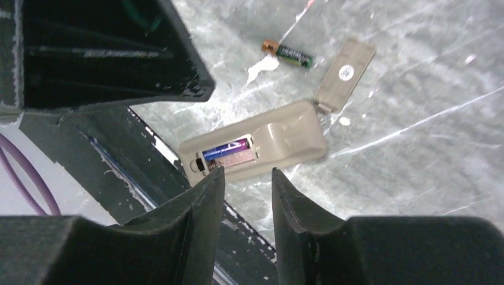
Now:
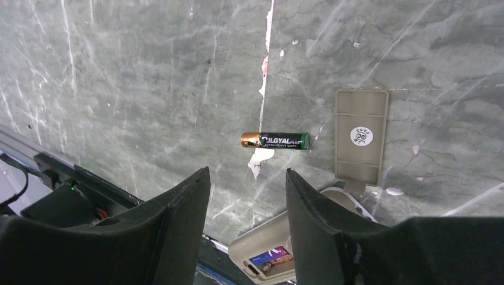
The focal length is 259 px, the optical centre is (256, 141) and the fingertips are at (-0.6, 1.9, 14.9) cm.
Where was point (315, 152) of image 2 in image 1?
[309, 76]
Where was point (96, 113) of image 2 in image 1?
out of view
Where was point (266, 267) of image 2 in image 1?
[213, 166]
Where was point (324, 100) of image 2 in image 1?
[335, 41]
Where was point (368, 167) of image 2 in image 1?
[338, 97]
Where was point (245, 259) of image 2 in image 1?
[199, 150]
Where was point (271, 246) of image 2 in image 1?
[233, 139]
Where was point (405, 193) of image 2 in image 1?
[350, 124]
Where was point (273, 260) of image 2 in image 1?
[228, 156]
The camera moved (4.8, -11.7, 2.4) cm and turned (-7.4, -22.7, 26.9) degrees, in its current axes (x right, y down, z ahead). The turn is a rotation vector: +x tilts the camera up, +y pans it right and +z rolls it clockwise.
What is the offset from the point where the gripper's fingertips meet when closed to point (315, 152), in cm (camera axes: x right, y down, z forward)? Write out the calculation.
In image 1: (309, 76)
Lens distortion: small
Without the rotation = (309, 76) rotated by (7.4, 22.7, -26.9) degrees = (379, -21)
Shift in y = -21 − 152 = -173 px
Pixels from centre = -21 − 141 = -162 px
Depth = (focal length × move down − pixels from centre × move ahead) / shift = (259 × (-11.7) − (-162) × 2.4) / (-173) = (-3030.3 − (-388.8)) / (-173) = -2641.5 / (-173) = 15.3 cm
Right of the camera = (x − centre x) × depth / focal length = (315 − 256) × 15.3 / 259 = 3.5 cm
Down from the camera = (y − centre y) × depth / focal length = (152 − 141) × 15.3 / 259 = 0.6 cm
From the fingertips = (right, down, depth) − fingertips = (3.5, 0.6, 15.3) − (-0.6, 1.9, 14.9) = (4.1, -1.3, 0.4) cm
If I closed now, would that point be between the fingertips? maybe
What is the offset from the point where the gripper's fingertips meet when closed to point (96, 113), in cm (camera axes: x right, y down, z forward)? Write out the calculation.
In image 1: out of view, so can't triangulate
Estimated depth ≈ 24.7 cm
Right of the camera = (x − centre x) × depth / focal length = (96 − 256) × 24.7 / 259 = -15.3 cm
Down from the camera = (y − centre y) × depth / focal length = (113 − 141) × 24.7 / 259 = -2.7 cm
From the fingertips = (right, down, depth) − fingertips = (-15.3, -2.7, 24.7) − (-0.6, 1.9, 14.9) = (-14.7, -4.6, 9.8) cm
If I closed now, would that point be between the fingertips? no
